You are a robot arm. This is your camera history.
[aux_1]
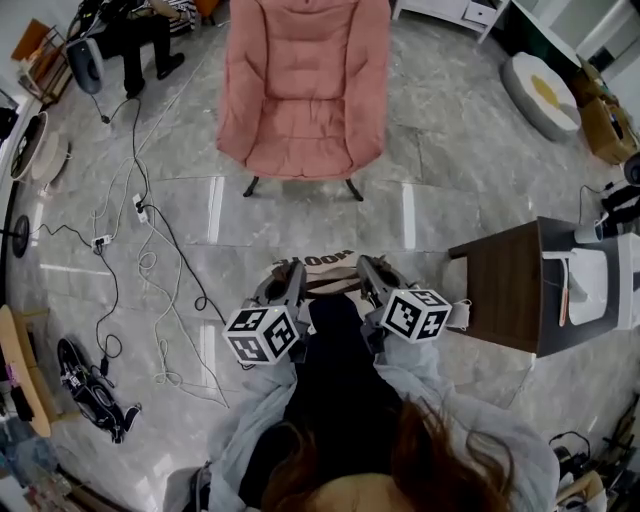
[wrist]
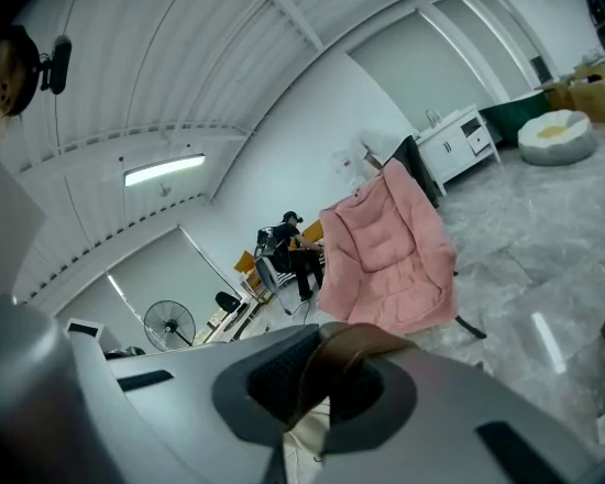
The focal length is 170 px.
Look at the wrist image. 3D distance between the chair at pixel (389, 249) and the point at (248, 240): 3.52 metres
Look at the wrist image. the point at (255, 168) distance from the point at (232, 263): 2.08 metres
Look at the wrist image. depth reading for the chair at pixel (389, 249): 0.85 metres
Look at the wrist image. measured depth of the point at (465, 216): 1.11 metres
